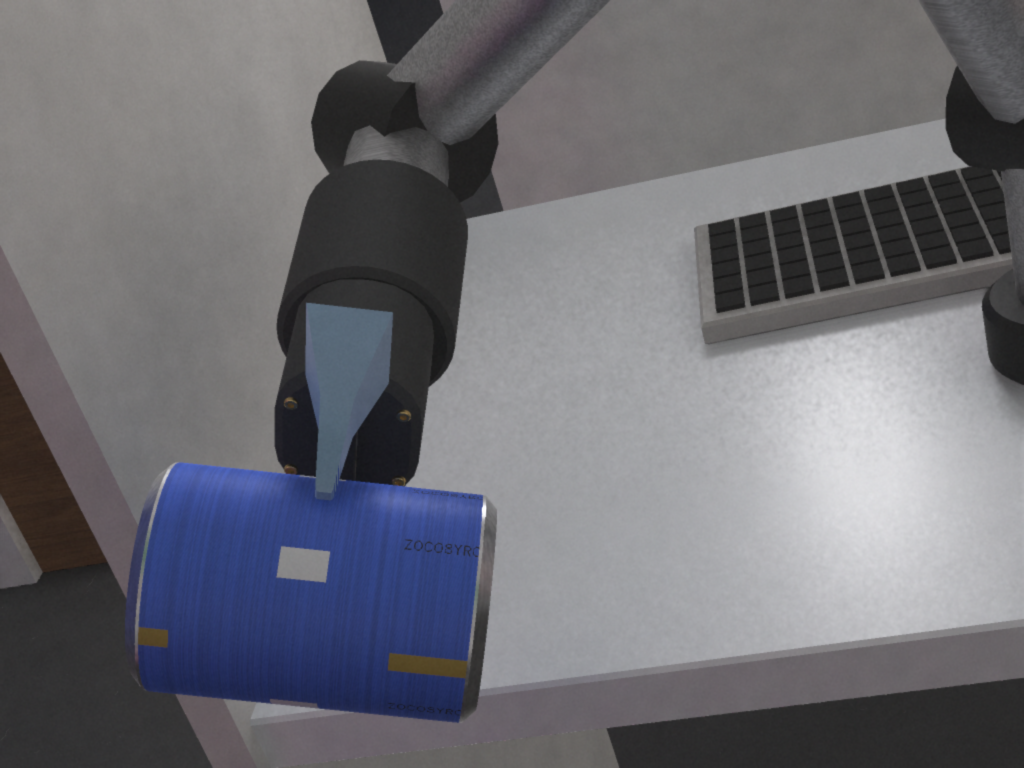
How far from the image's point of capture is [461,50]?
2.051 ft

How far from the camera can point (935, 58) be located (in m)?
1.265

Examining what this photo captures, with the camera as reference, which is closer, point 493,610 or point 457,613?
point 457,613

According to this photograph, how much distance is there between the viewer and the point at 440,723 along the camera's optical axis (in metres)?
0.637

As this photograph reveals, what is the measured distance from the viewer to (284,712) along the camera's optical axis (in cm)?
65.0

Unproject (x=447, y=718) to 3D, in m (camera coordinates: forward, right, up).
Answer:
(0.472, -0.020, -0.106)

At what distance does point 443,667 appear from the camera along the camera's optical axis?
454 millimetres

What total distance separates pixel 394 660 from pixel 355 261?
16.9cm

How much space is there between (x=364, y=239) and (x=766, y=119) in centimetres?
81.4

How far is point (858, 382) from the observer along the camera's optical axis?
748 millimetres

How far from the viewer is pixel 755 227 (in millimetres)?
892

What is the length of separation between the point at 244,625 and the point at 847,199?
55.4 cm

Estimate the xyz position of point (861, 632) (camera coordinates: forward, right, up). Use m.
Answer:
(0.593, 0.139, -0.099)

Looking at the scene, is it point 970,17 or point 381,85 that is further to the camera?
point 381,85

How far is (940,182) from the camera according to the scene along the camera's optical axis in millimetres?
876

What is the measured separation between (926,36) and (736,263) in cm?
50.7

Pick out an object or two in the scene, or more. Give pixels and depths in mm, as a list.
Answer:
- can [311, 593]: 450 mm

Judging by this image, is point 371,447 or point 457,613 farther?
point 371,447
